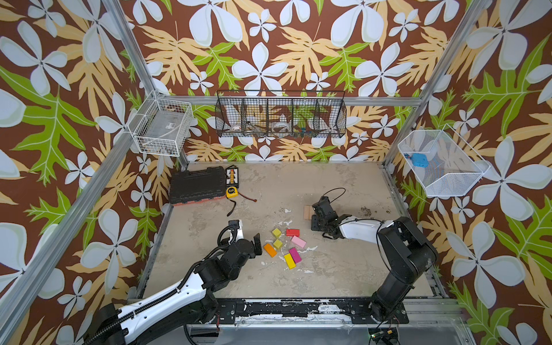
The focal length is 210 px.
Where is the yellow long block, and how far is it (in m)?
(290, 261), 0.866 m
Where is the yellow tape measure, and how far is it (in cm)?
(232, 191), 106.7 cm
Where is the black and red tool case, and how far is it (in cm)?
(186, 186), 107.1 cm
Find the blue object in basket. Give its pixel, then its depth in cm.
(418, 159), 87.6 cm
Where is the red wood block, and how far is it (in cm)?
(288, 232), 94.1 cm
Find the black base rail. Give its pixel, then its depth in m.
(344, 310), 0.762 m
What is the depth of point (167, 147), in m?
0.798
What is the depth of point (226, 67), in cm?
84.9
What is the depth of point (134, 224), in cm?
82.9
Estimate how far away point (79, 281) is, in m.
0.581
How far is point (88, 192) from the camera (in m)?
0.589
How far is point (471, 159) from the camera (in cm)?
71.0
